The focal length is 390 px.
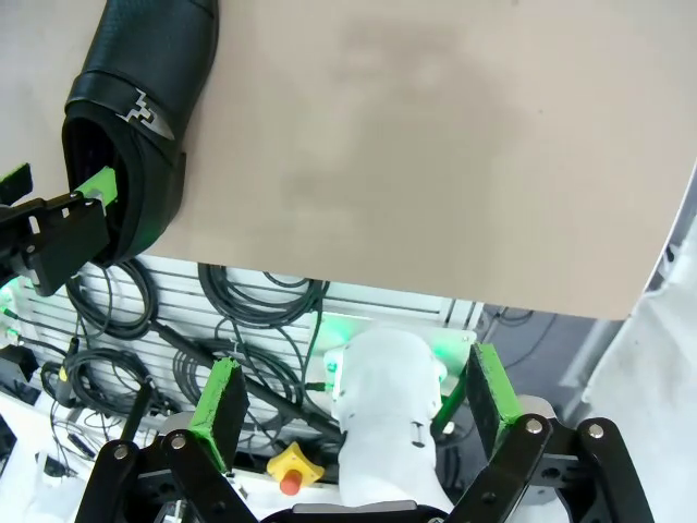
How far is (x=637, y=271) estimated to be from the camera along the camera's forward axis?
1.075ft

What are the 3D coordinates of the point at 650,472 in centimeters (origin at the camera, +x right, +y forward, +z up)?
(109.5, 99.1, -73.1)

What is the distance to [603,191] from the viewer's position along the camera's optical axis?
290 mm

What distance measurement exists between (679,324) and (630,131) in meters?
1.232

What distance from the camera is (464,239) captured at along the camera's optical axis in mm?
326

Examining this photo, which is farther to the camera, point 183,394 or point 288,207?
point 183,394

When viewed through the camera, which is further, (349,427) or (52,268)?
(349,427)

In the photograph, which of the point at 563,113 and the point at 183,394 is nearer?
the point at 563,113

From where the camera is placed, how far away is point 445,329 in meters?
0.551

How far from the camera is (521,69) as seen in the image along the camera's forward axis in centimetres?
24.9

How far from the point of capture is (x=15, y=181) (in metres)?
0.213

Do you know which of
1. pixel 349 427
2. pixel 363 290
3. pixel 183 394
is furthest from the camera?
pixel 183 394

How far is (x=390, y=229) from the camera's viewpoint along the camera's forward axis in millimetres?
327

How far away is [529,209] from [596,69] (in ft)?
0.439

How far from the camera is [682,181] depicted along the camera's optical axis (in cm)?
27.3

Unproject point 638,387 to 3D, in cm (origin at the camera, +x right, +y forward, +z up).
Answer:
(111.7, 118.6, -44.8)

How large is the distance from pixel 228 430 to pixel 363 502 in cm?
31.3

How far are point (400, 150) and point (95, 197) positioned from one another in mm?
218

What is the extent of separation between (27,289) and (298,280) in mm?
559

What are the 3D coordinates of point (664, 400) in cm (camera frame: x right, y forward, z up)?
(110.9, 101.4, -45.4)

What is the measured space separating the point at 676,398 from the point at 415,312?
1.163m

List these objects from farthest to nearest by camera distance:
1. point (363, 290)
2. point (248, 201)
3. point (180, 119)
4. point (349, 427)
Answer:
point (363, 290) → point (349, 427) → point (248, 201) → point (180, 119)

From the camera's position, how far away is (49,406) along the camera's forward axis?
729mm
